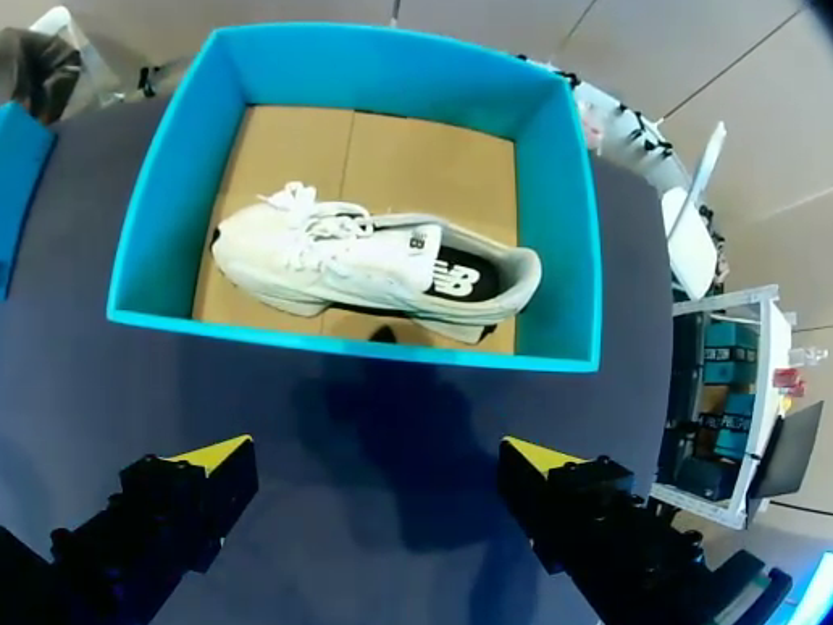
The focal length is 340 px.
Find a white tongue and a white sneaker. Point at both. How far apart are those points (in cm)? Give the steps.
White tongue: at (404, 252), depth ≈ 24.1 cm
White sneaker: at (307, 254), depth ≈ 25.7 cm
Gap in the image plane ≈ 7.4 cm
Depth gap = 25.7 − 24.1 = 1.6 cm
Total distance = √(gap in the image plane² + depth gap²) = √(7.4² + 1.6²) = 7.6 cm
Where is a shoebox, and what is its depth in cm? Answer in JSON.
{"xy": [372, 71], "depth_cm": 29.6}
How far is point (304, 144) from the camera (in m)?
0.356
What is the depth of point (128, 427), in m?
0.310
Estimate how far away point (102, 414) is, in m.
0.307
